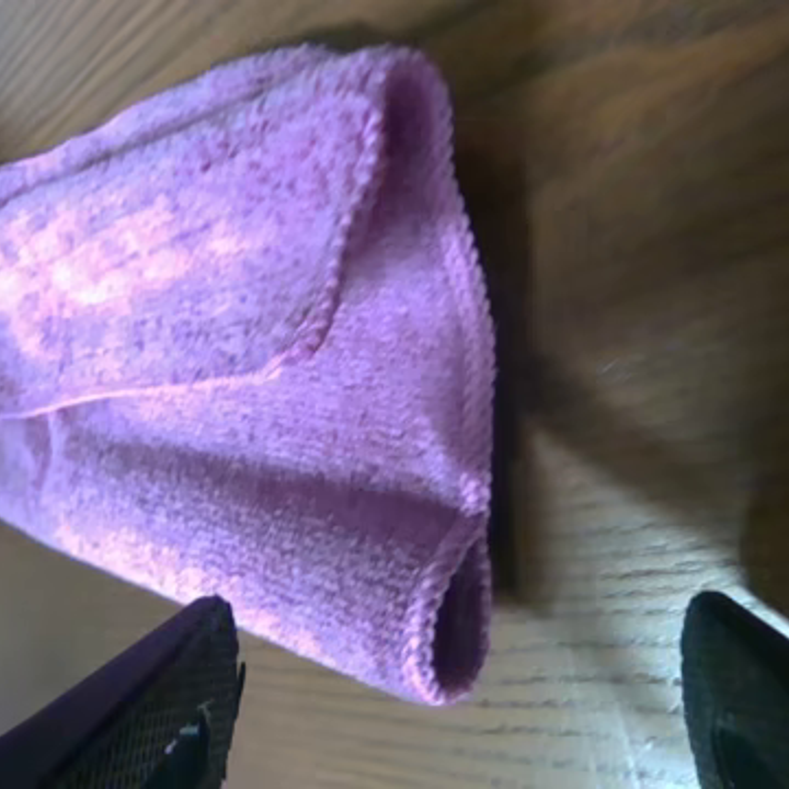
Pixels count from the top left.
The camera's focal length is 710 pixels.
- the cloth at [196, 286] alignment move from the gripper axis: Left: 6 cm and up: 3 cm.
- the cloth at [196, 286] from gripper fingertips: 10 cm.
